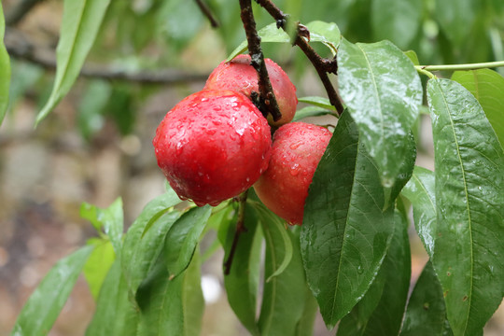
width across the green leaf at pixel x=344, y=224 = 4.7 cm
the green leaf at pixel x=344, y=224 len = 11.1 cm
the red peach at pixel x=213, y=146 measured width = 5.8 cm
